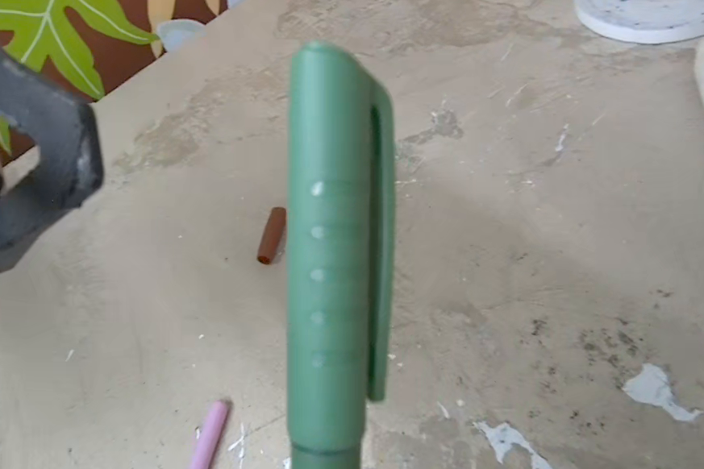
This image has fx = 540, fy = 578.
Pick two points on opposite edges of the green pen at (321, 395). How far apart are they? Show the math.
Actual size ≈ 1.6 cm
Opposite edges: (288, 394), (383, 397)
Apparent size = sqrt((383 - 288)^2 + (397 - 394)^2) = 95 px
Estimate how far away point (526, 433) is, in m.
0.264
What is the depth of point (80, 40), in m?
0.596
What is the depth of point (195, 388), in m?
0.337
